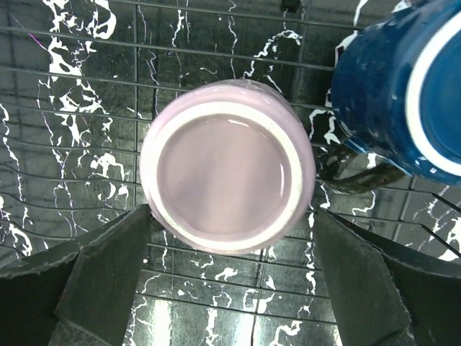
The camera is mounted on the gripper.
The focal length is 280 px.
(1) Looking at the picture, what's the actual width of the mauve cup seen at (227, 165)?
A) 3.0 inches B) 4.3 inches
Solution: A
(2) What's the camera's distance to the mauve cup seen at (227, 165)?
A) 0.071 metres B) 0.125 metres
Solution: B
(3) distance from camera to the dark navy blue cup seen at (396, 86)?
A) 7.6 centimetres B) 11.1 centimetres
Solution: B
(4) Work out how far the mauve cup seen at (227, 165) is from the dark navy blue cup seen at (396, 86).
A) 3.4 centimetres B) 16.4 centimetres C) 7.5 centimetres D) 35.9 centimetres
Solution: C
